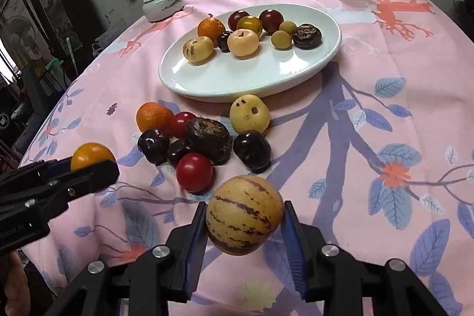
The horizontal direction the dark brown fruit @ column 308, row 37 must move in the image to reach the white plate @ column 226, row 77 is left.
In this photo, the way the dark brown fruit @ column 308, row 37 must go, left or right, to reach the red tomato @ column 194, row 171 is left.
Pushing the dark brown fruit @ column 308, row 37 to the yellow spotted fruit @ column 244, row 210 moves it, in depth from the camera, closer
